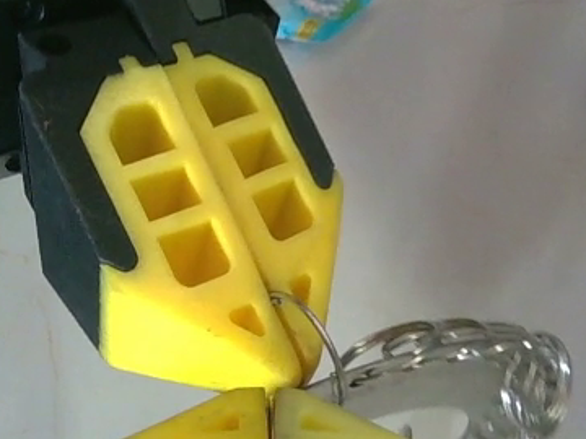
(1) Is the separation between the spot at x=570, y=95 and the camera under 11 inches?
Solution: no
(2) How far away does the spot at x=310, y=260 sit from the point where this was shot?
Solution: 118 millimeters
